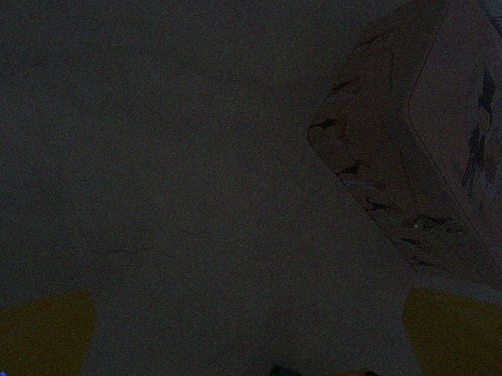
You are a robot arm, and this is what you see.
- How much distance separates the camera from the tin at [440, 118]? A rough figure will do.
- The range from the camera to the tin at [440, 118] is 215 mm.
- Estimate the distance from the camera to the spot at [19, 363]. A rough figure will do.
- The estimated depth of the spot at [19, 363] from the camera is 64 mm.
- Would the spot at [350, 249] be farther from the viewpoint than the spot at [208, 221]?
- yes
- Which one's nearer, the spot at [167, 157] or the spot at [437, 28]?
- Between the spot at [167, 157] and the spot at [437, 28], the one more in the foreground is the spot at [167, 157].
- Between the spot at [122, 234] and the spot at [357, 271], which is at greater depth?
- When the spot at [122, 234] and the spot at [357, 271] are compared by camera distance, the farther is the spot at [357, 271].
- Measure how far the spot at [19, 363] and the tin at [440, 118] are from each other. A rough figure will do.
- The Euclidean distance from the spot at [19, 363] to the tin at [440, 118] measures 254 mm.
